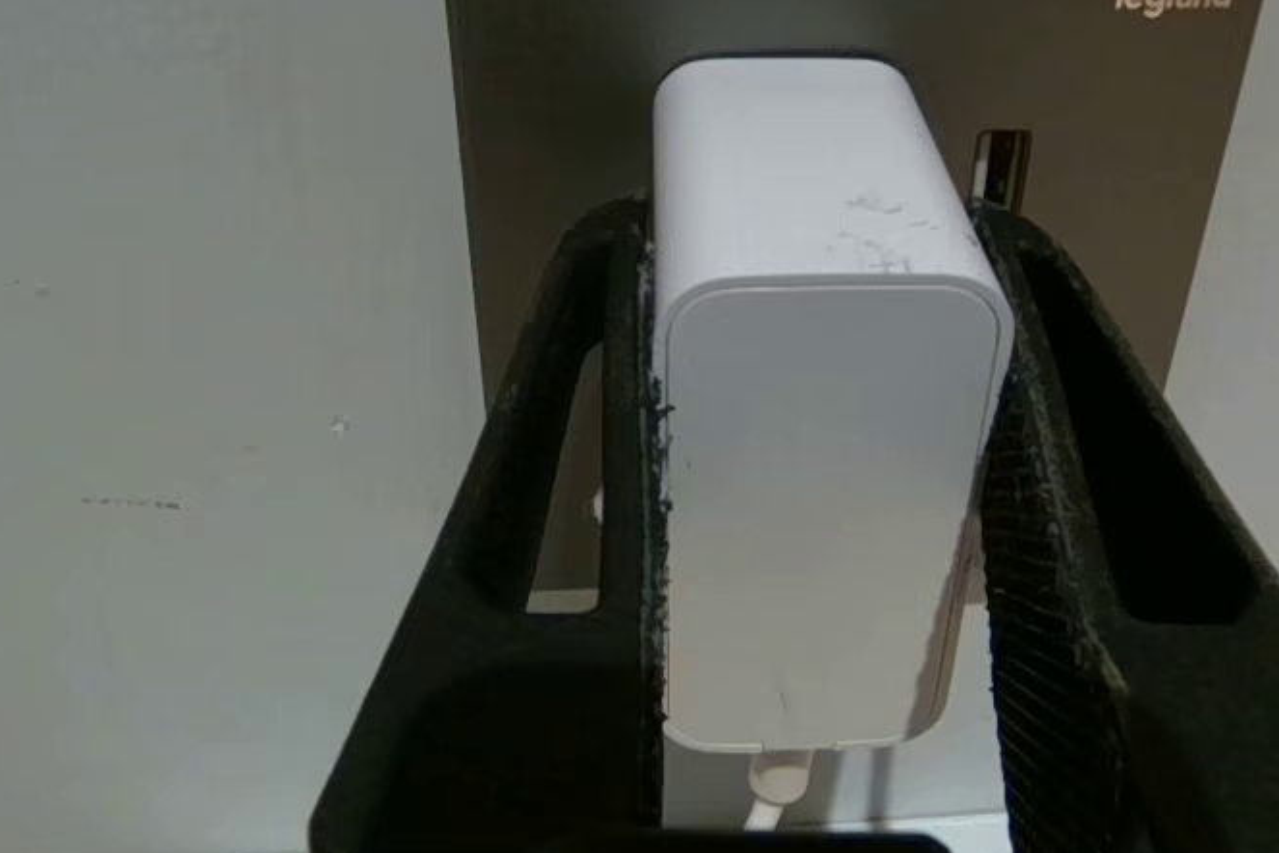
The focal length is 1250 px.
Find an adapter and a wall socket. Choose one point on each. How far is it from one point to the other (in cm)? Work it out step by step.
Adapter: at (815, 354), depth ≈ 10.5 cm
Wall socket: at (1142, 85), depth ≈ 14.2 cm
Gap across the image ≈ 5.0 cm
Depth gap = 14.2 - 10.5 = 3.7 cm
Straight-line distance = √(gap across the image² + depth gap²) = √(5.0² + 3.7²) = 6.2 cm
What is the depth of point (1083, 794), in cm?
8.0
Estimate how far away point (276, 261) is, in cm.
15.6
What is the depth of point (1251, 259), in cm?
16.4
